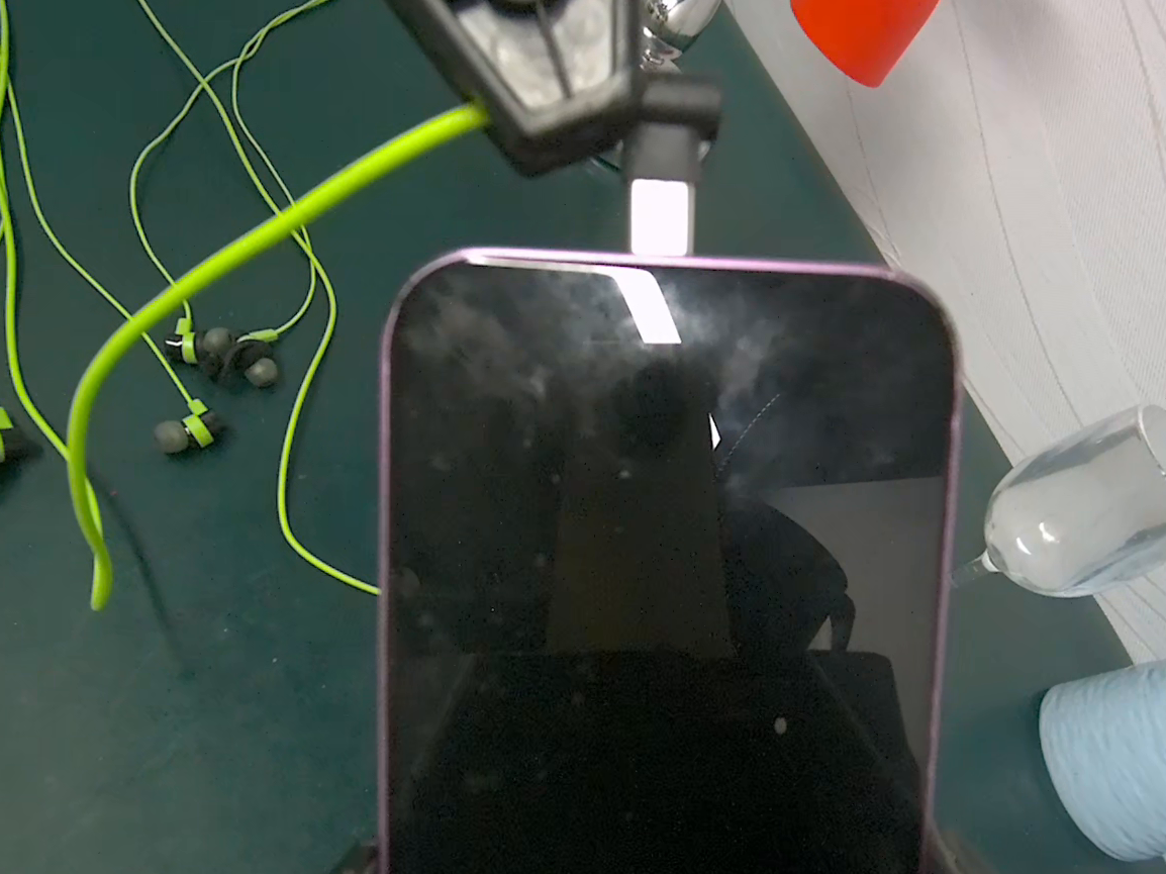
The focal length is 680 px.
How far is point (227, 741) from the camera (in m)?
0.25
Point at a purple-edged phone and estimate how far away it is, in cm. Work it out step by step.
Position in the image: (669, 438)
Edges: (382, 678), (938, 685)
Size in the image = √((938 - 382)² + (685 - 678)²) = 556 px
Physical size ≈ 6.6 cm
Depth = focal length · physical size / size in the image = 680 · 6.6 / 556 = 8.1 cm
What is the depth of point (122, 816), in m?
0.22
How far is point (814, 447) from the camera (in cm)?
8.0
